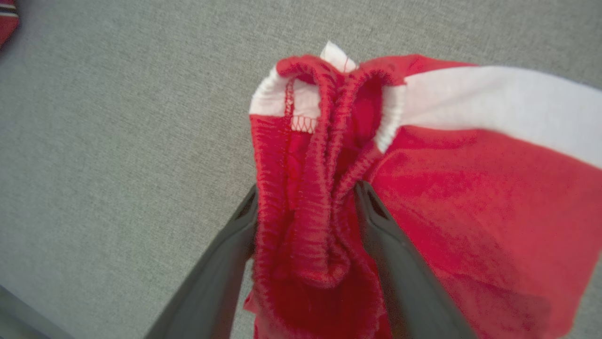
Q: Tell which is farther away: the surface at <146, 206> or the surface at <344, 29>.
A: The surface at <146, 206>
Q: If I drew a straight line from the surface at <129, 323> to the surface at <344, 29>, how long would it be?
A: 10.2 inches
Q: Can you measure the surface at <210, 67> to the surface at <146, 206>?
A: 4.1 inches
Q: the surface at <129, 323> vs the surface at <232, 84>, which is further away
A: The surface at <129, 323>
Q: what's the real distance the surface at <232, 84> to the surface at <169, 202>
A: 3.5 inches
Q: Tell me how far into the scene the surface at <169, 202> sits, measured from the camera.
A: 6.0 inches
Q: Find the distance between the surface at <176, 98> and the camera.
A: 5.9 inches
